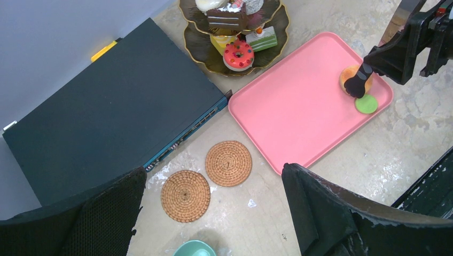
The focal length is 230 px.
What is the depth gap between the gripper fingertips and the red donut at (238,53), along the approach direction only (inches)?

14.8 inches

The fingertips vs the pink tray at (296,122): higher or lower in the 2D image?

Lower

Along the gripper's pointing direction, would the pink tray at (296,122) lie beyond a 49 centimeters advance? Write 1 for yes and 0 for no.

0

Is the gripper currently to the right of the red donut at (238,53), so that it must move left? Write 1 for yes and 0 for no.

0

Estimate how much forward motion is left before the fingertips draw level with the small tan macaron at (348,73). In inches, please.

13.1 inches

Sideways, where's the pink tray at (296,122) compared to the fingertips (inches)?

6.0 inches right

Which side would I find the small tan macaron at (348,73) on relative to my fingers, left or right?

Right

